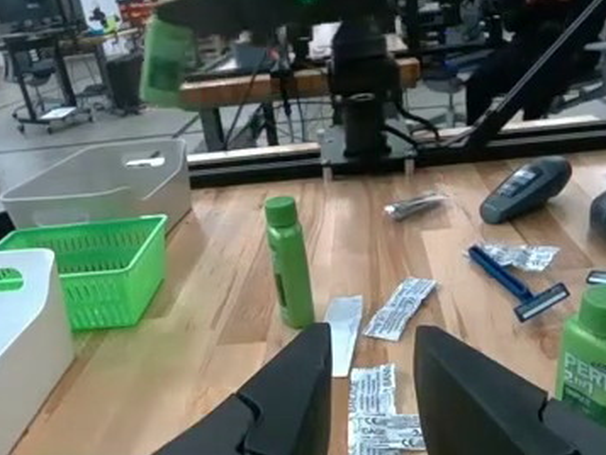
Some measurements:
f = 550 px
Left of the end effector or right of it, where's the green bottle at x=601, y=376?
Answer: Right.
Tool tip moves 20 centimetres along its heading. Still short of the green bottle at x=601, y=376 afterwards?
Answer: No.
